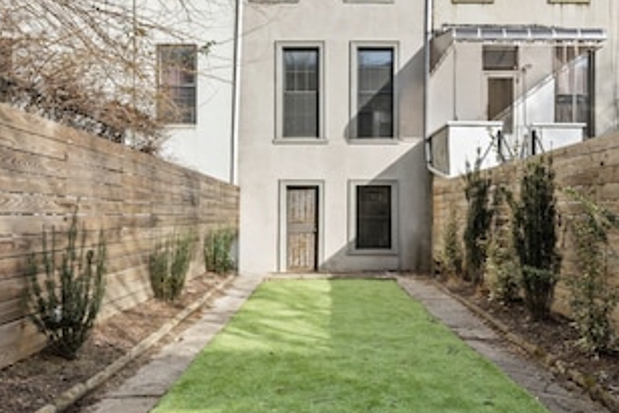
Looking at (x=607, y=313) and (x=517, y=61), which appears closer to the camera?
(x=607, y=313)

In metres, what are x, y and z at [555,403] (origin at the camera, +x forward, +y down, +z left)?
(4.10, 1.29, -1.60)

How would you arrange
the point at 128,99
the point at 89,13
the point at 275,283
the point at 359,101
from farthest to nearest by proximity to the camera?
the point at 359,101
the point at 275,283
the point at 128,99
the point at 89,13

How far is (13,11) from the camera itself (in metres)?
4.79

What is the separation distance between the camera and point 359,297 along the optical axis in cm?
967

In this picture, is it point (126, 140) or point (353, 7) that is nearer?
point (126, 140)

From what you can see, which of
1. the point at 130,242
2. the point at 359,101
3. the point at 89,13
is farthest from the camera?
the point at 359,101

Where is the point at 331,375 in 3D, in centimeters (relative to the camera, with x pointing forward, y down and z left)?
(469, 125, -17)

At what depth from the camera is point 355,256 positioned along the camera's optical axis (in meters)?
14.7

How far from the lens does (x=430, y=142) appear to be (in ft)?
48.2

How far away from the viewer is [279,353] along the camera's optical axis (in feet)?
18.2

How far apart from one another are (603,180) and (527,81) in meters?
10.3

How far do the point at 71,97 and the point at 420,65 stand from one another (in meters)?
9.44

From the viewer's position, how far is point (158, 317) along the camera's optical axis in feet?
23.2

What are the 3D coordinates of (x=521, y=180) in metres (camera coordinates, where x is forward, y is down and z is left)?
(7.33, -0.28, -2.39)

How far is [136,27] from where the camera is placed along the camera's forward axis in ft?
14.6

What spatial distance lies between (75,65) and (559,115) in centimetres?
1171

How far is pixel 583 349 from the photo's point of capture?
203 inches

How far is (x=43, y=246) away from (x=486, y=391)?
3.45 m

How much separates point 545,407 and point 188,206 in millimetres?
7041

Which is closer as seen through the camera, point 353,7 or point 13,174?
point 13,174

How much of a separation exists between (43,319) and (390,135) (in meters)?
11.1

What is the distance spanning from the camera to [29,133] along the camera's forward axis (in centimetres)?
502
